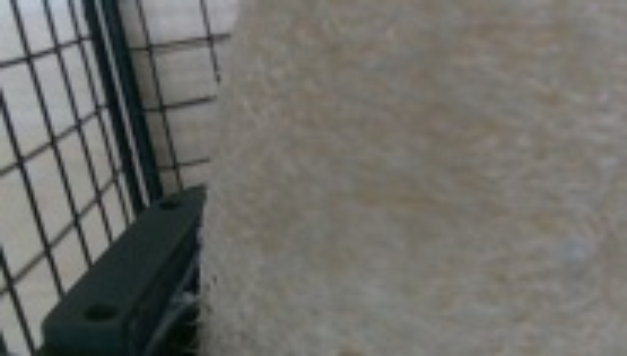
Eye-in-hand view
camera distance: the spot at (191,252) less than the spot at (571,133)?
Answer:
no
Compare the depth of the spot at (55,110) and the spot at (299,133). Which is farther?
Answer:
the spot at (55,110)
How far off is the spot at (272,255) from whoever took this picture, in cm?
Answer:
about 6.7 cm
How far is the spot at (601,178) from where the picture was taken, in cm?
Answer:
about 5.9 cm
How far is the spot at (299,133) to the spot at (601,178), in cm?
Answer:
about 2.6 cm
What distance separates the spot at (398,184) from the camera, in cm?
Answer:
about 6.2 cm
